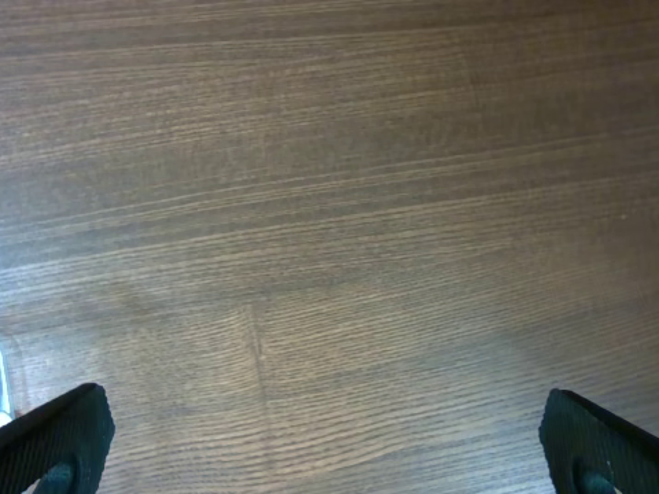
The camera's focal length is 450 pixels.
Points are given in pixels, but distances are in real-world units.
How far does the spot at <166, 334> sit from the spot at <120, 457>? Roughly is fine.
69mm
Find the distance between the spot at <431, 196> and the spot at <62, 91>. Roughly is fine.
237mm
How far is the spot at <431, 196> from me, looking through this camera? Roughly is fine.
282mm
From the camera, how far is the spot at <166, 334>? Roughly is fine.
252mm
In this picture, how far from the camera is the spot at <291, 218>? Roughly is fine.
270mm
